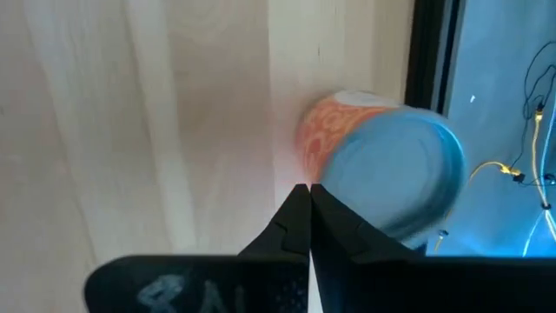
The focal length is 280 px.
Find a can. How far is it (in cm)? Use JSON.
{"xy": [380, 150], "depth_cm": 11.5}
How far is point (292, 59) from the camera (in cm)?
14.3
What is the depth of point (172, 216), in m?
0.14
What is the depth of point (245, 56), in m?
0.13
